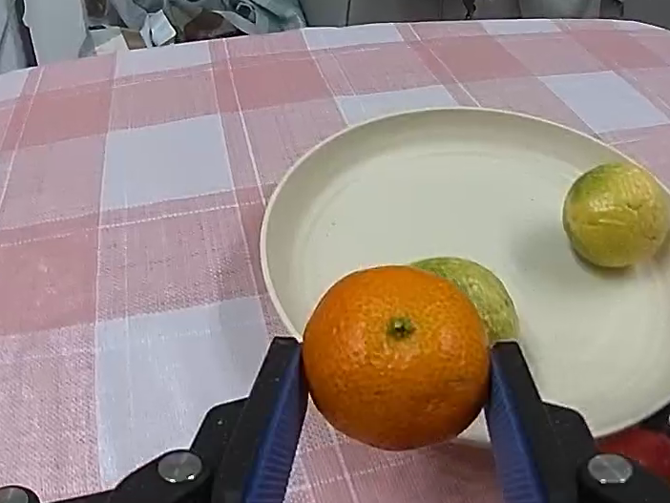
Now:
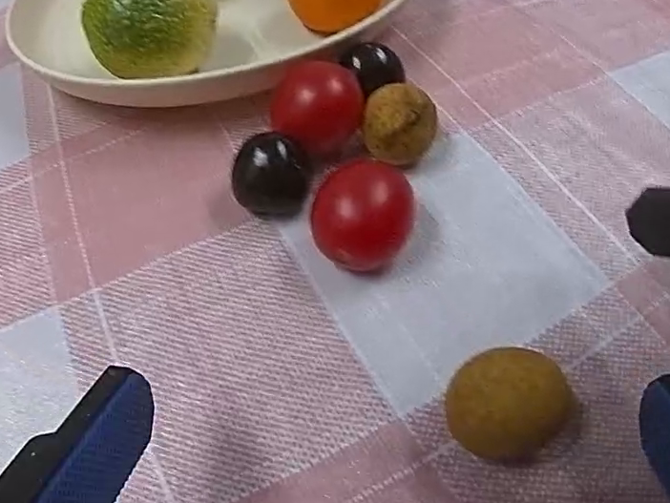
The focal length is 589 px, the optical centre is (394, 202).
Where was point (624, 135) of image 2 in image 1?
out of view
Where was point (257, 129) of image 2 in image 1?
hidden
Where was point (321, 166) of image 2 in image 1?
out of view
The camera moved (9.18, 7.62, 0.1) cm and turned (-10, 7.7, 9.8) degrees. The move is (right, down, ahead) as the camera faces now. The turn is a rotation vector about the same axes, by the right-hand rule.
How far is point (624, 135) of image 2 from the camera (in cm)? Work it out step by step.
Same point in image 1: out of view, so can't triangulate
Depth by eye ≈ 20.9 cm
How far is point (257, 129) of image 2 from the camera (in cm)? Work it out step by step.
Same point in image 1: hidden, so can't triangulate
Depth by eye ≈ 20.4 cm
